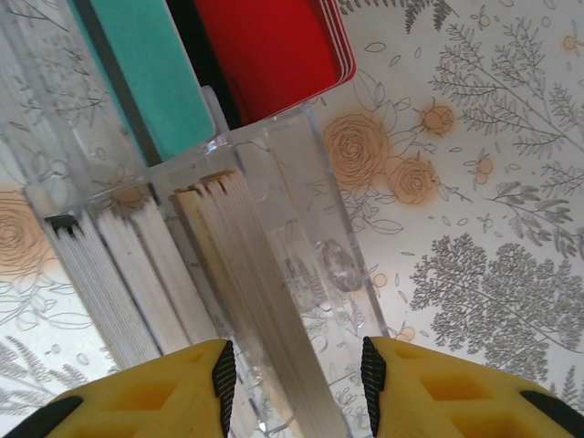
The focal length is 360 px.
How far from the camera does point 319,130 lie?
7.58 inches

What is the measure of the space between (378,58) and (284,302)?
0.159m

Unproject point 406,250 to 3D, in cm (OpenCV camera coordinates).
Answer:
(6.8, 1.9, 21.6)

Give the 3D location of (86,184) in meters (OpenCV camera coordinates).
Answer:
(-0.099, -0.016, 0.167)

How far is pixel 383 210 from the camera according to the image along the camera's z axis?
0.683 ft

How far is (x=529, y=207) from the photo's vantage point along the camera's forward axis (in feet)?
0.773

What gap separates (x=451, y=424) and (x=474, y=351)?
0.214 metres

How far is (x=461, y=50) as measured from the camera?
20.9cm

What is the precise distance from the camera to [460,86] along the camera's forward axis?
8.31 inches

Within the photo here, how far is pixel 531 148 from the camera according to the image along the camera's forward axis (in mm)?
230

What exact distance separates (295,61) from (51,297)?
0.164 metres

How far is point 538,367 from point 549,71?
0.205 metres

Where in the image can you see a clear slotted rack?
(310, 210)

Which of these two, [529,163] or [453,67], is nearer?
[453,67]

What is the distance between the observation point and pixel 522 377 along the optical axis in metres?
0.253

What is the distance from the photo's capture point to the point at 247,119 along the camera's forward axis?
94 mm

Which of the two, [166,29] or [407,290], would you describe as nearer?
[166,29]

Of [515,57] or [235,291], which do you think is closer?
[235,291]
